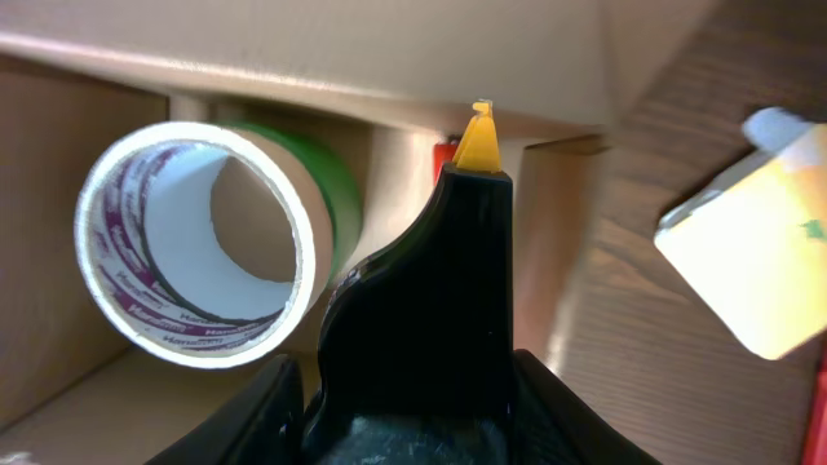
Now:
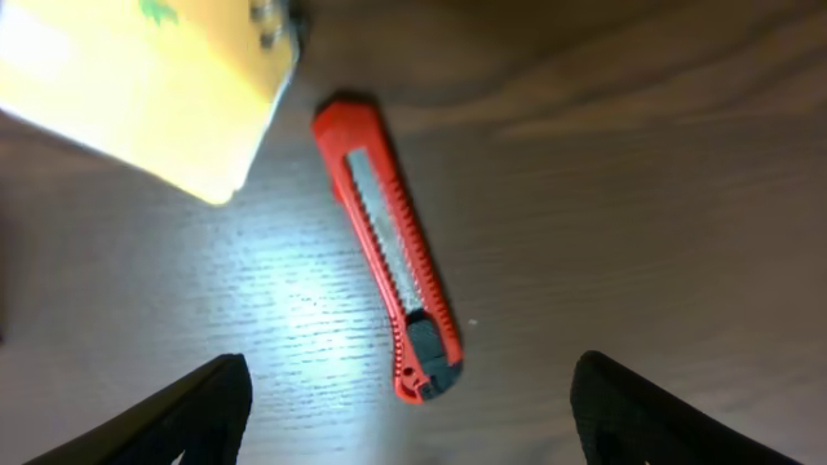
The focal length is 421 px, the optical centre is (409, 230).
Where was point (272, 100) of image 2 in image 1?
out of view
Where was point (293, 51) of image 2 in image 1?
out of view
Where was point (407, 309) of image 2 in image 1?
out of view
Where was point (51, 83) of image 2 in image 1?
[713, 250]
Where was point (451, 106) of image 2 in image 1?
out of view
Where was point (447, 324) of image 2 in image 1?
out of view
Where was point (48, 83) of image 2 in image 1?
[711, 249]
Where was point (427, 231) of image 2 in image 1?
out of view
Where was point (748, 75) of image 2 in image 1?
out of view
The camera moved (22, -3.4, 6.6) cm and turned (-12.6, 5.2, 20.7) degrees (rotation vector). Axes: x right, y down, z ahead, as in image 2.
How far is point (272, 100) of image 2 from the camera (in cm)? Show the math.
In image 1: out of view, so can't triangulate
Estimated depth ≈ 13.8 cm
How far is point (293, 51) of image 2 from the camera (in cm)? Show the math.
In image 1: out of view, so can't triangulate
Estimated depth ≈ 14.2 cm
